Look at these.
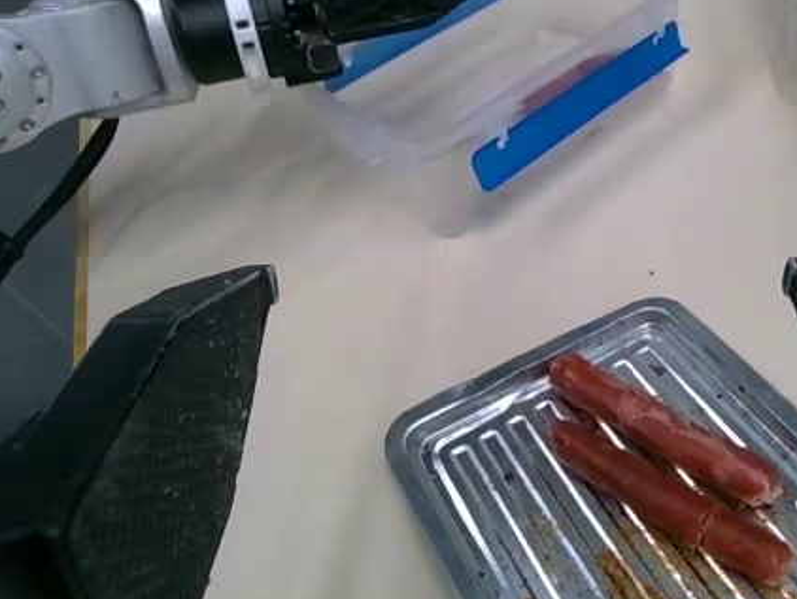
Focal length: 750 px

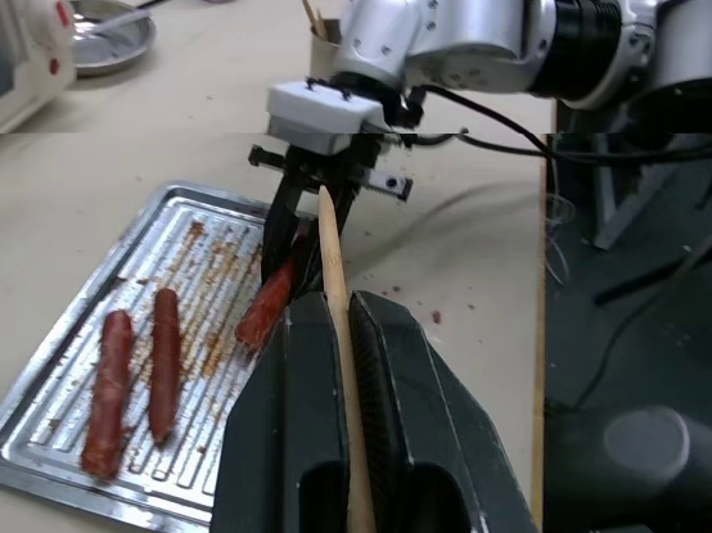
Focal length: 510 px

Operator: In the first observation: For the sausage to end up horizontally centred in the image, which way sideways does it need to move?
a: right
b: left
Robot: b
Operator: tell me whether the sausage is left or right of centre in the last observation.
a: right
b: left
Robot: b
